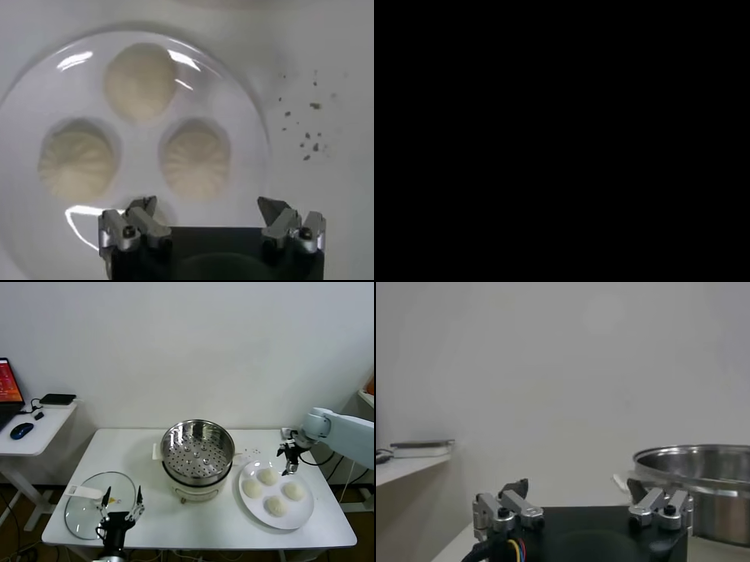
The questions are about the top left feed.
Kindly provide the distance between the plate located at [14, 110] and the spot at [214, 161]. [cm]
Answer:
22.7 centimeters
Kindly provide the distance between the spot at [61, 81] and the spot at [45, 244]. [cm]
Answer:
18.1 centimeters
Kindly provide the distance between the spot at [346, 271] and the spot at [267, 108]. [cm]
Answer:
24.2 centimeters
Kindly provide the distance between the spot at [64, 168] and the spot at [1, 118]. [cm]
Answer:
9.3 centimeters
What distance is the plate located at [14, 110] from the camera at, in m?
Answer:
0.289 meters
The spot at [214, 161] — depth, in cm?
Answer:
33.1 centimeters
